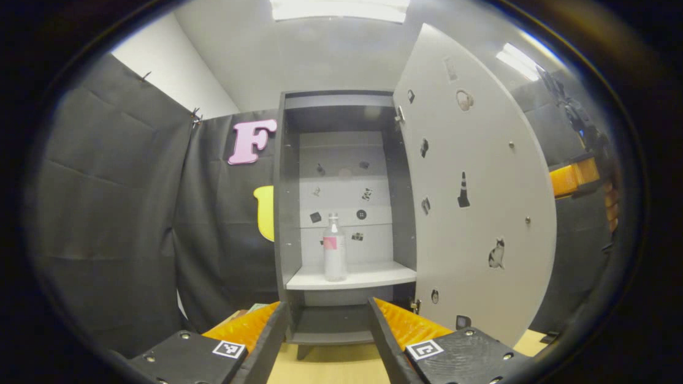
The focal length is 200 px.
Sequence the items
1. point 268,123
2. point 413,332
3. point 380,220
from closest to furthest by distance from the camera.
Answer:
point 413,332
point 380,220
point 268,123

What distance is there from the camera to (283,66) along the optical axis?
2.04m

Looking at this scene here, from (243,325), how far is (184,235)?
3.709 ft

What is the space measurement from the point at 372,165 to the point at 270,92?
2.66 meters

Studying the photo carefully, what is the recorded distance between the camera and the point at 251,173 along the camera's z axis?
1.03 meters

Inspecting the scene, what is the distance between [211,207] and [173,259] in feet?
1.45

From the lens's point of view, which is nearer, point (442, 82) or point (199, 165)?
point (442, 82)

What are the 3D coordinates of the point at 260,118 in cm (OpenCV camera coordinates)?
(-55.9, -60.1, 121.0)

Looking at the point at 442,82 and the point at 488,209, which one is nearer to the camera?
the point at 488,209

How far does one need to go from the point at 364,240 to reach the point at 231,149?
3.324 feet

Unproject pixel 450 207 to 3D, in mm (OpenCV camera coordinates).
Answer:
(205, 30, 325)

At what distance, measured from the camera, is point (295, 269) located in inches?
22.64

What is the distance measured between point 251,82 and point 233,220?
2568 millimetres

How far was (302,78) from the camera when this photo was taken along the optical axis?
2311 mm

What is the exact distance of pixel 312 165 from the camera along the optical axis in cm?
83.8

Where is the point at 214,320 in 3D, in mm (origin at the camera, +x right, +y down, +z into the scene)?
(-738, 853, 728)

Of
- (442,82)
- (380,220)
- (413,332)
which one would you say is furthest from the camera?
(380,220)

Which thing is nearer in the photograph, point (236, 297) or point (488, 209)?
point (488, 209)

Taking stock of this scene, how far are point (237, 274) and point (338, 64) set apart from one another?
2.75m

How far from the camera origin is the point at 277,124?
54.6 centimetres

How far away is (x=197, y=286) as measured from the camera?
2.497 feet

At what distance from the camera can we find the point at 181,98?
1276 millimetres

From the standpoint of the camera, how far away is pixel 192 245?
2.704 feet
